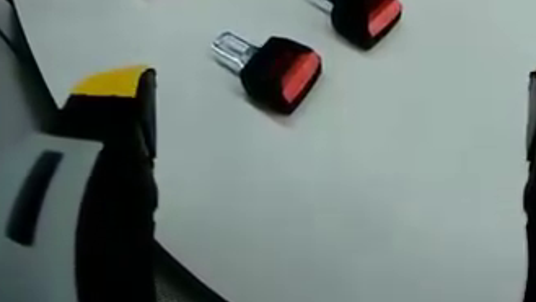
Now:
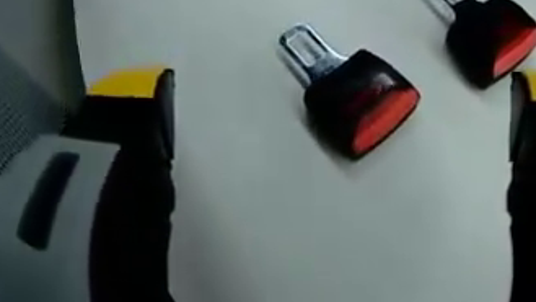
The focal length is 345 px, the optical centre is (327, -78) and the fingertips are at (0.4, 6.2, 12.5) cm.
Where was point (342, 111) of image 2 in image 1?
[270, 77]
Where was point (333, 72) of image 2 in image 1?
[255, 55]
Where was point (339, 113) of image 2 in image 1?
[268, 78]
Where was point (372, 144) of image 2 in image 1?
[297, 96]
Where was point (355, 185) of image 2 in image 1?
[294, 131]
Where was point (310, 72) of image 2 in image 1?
[240, 60]
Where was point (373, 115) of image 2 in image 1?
[290, 71]
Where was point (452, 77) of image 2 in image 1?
[341, 45]
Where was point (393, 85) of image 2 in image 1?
[302, 51]
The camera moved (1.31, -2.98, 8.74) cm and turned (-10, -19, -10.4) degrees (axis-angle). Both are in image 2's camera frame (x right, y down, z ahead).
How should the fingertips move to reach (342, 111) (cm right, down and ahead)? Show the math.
In image 1: (270, 77)
Lens distortion: too large to triangulate
Depth ≈ 15.1 cm
Right of the camera ≈ 0.7 cm
Down from the camera ≈ 9.3 cm
Offset = (right, down, depth) − fingertips = (0.7, 9.3, 15.1) − (0.4, 6.2, 12.5) = (0.3, 3.1, 2.6) cm
Is that point where the fingertips would close? no
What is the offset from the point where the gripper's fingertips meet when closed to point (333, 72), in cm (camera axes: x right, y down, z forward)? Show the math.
In image 1: (255, 55)
Lens distortion: small
Corrected for the turn = (255, 55) rotated by (10, 19, 10.4) degrees = (355, -17)
Shift in y = -17 − 72 = -89 px
Pixels from centre = -17 − (-78) = 61 px
Depth = (focal length × move down − pixels from centre × move ahead) ÷ shift = (345 × (-2.98) − 61 × 8.74) ÷ (-89) = (-1028.1 − 533.14) ÷ (-89) = -1561.24 ÷ (-89) = 17.5 cm
Right of the camera ≈ 0.3 cm
Down from the camera ≈ 8.1 cm
Offset = (right, down, depth) − fingertips = (0.3, 8.1, 17.5) − (0.4, 6.2, 12.5) = (-0.1, 1.9, 5.0) cm
Is that point where the fingertips would close? no
